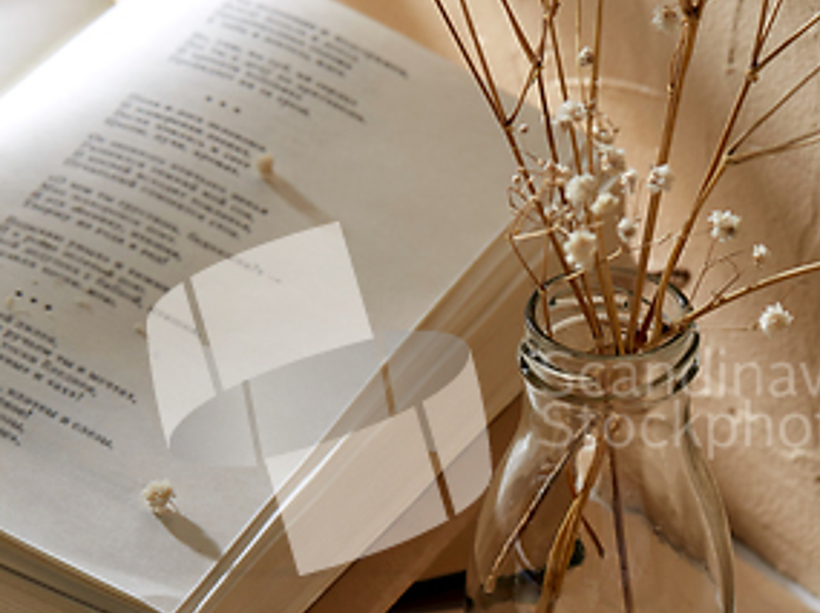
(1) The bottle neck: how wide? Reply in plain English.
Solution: In reality, the bottle neck is 3.7 cm wide.
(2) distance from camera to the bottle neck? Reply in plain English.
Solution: The bottle neck appears at a camera distance of 44.1 cm.
